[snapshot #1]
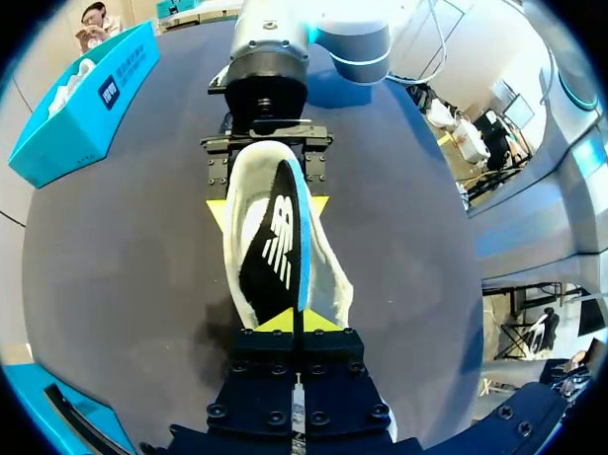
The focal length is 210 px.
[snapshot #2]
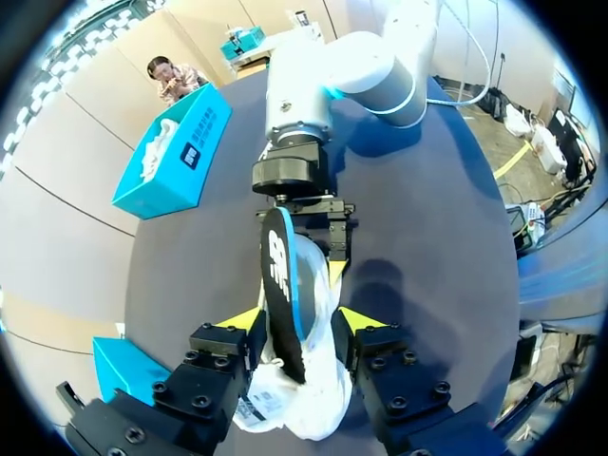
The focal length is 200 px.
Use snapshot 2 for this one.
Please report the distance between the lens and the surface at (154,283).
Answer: 40.4 cm
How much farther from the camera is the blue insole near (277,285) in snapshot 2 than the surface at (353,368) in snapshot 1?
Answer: 10.4 cm
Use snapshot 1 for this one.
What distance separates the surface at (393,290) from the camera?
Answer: 24.0 cm
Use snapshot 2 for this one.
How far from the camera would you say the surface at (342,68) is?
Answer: 17.9 cm
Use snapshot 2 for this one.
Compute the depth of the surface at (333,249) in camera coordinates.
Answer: 23.6 cm
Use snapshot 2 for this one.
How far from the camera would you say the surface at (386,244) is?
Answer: 27.5 cm
